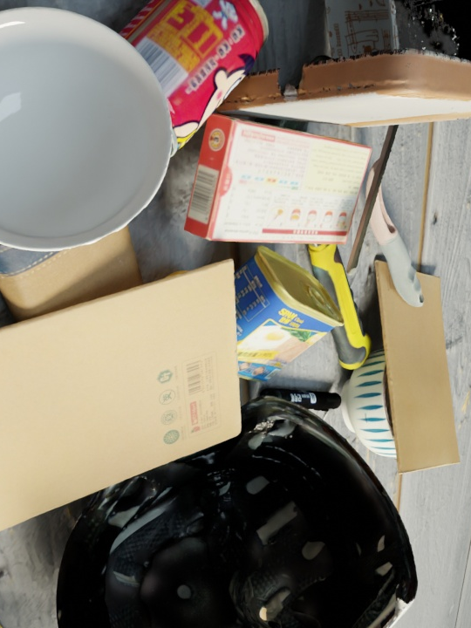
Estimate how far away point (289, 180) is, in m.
0.543
